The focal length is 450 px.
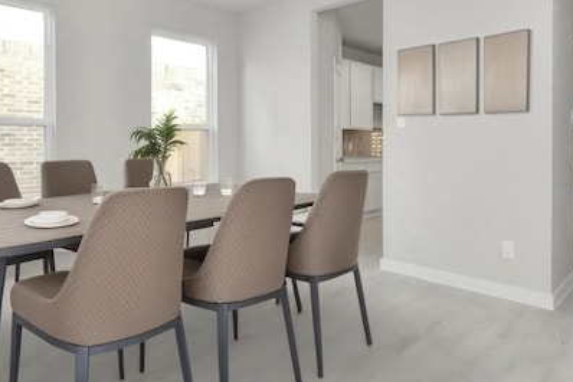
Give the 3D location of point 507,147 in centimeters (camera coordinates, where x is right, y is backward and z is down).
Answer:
(156, -317, -31)

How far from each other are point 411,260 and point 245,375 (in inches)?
78.6

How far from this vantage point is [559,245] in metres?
3.18

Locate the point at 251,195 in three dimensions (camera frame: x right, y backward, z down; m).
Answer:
(-0.14, -1.85, 0.01)

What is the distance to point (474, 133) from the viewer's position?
3.32 metres

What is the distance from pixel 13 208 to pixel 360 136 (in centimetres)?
529

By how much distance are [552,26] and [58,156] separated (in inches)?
155

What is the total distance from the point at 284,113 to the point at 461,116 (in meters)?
1.96

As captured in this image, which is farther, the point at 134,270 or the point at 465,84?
the point at 465,84

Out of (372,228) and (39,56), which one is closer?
(39,56)

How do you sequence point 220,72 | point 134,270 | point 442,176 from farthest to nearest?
point 220,72
point 442,176
point 134,270

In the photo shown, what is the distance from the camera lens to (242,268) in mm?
1911

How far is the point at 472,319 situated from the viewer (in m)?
2.89

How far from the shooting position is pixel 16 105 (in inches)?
146

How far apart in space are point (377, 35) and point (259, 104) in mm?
2257

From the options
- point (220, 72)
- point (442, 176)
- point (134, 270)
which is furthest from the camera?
point (220, 72)

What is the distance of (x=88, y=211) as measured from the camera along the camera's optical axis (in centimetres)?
223

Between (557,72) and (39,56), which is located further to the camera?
(39,56)

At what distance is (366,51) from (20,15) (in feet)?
16.1

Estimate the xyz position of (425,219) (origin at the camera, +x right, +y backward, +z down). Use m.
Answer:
(1.11, -3.66, 0.22)

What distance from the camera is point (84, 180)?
321cm

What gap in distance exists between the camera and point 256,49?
4.99 metres

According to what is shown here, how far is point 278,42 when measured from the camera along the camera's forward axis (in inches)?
187
